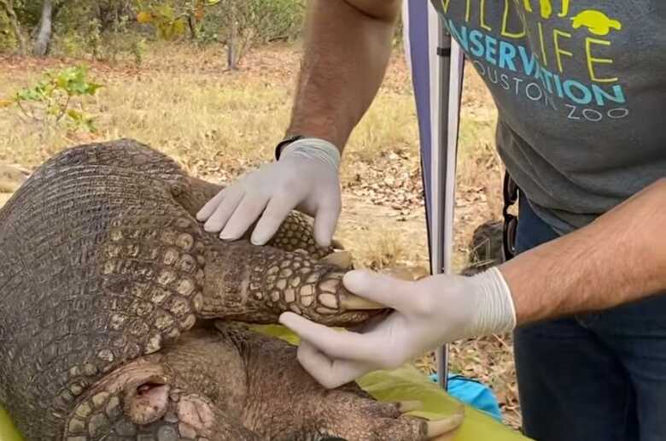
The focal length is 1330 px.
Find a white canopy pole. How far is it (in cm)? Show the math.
Pixel: (444, 155)
Endpoints: (434, 8), (444, 388)
Span in pixels = sqrt((444 - 434)**2 + (388 - 8)**2) = 380 px
Physical span ~ 58.1 cm
Distance = focal length * physical span / span in pixels = 1330 * 58.1 / 380 = 203.3 cm
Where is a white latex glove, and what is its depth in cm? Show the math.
Pixel: (403, 325)
Endpoints: (299, 354), (509, 292)
Span in pixels = sqrt((509 - 299)**2 + (354 - 292)**2) = 219 px
Physical span ~ 21.2 cm
Distance = focal length * physical span / span in pixels = 1330 * 21.2 / 219 = 128.7 cm
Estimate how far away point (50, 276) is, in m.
1.28
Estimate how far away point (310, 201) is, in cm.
156.1
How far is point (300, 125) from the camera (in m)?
1.71
